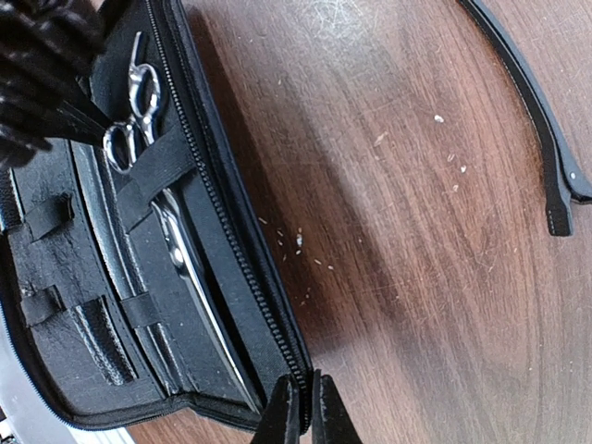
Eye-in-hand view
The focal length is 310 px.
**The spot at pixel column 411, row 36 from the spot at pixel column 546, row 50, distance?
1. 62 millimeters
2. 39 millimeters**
1

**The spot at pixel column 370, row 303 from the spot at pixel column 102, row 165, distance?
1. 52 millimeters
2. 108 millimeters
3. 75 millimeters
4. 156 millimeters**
4

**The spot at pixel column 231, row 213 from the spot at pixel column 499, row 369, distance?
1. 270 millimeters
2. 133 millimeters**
2

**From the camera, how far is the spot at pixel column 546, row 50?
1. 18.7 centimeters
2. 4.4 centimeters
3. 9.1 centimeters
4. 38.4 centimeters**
3

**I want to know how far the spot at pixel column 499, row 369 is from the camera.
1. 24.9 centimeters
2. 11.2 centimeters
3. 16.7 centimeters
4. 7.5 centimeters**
2

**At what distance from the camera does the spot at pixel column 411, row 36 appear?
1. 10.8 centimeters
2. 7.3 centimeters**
1

